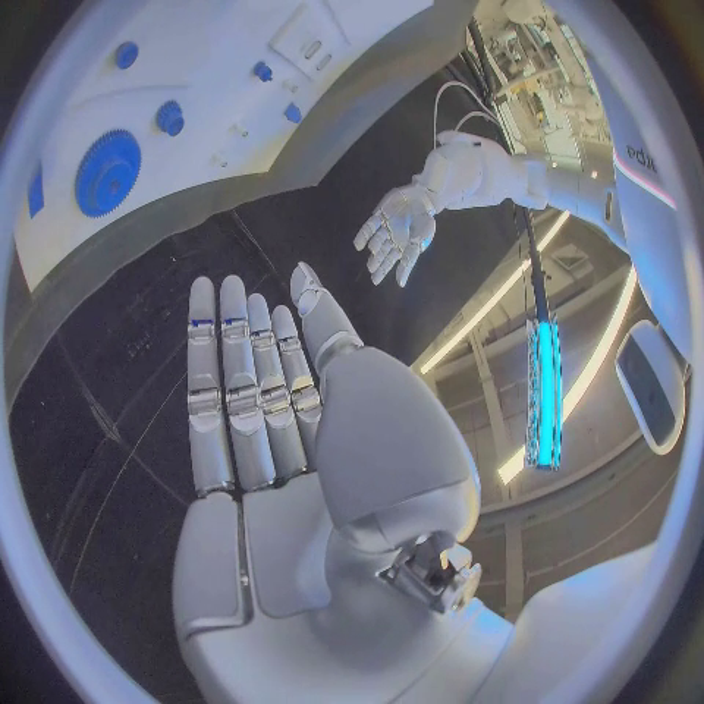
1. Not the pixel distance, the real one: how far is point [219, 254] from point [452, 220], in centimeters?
Around 123.3 centimeters, point to point.
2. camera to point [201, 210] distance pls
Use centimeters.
Somewhere near 23.7 centimeters.
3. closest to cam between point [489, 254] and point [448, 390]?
Going with point [489, 254].
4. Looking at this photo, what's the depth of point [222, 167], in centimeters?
Somewhere near 20.1 centimeters.
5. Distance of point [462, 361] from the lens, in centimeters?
267.0 centimeters from the camera.
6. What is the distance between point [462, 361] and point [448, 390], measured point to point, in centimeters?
Straight line: 42.8 centimeters.
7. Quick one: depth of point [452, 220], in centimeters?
Close to 99.8 centimeters.
